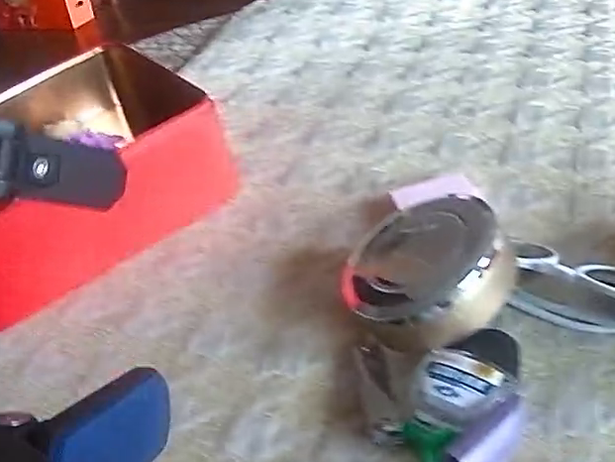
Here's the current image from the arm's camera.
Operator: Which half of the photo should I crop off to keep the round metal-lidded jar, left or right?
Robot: Left
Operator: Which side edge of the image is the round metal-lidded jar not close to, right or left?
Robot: Left
